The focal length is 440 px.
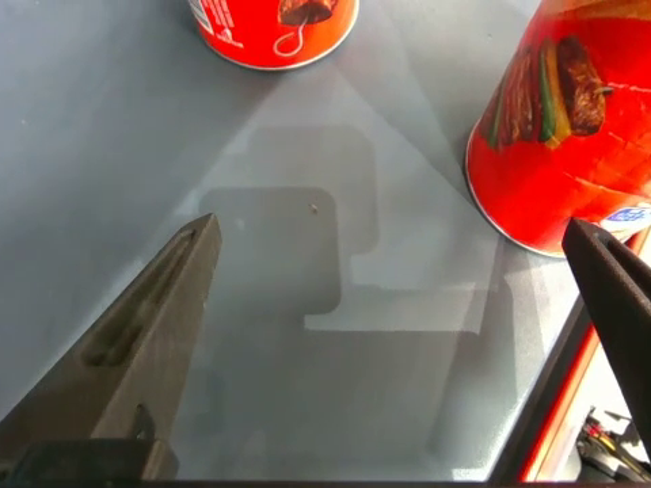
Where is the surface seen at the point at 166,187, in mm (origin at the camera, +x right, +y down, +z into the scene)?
(-60, -21, 174)

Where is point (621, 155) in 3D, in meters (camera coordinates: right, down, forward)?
(0.071, -0.021, 0.100)

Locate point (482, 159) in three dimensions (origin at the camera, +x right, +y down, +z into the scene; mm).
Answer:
(53, -29, 146)

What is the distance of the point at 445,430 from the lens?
13.3 centimetres

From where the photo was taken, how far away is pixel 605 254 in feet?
0.34

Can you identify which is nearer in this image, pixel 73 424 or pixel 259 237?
pixel 73 424

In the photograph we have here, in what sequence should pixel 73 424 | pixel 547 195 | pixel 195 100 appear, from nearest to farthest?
pixel 73 424 < pixel 547 195 < pixel 195 100

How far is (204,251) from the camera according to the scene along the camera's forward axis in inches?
4.61

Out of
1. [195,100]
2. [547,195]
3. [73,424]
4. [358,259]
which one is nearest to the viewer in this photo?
[73,424]

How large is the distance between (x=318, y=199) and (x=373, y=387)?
0.07m

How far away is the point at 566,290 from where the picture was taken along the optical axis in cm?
14.5

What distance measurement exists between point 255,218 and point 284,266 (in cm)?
2.2

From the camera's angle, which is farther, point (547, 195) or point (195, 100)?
point (195, 100)

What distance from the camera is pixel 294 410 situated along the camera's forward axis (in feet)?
0.46

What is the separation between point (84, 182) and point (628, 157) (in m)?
0.18

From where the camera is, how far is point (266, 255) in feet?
0.52

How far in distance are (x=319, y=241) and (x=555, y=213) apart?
78 mm

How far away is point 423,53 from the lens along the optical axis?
18.1cm

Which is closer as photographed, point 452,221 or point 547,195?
point 547,195

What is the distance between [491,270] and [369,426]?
6.5 centimetres

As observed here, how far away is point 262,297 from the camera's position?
154 millimetres

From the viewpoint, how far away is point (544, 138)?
114 mm

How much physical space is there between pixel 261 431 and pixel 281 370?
0.02 metres
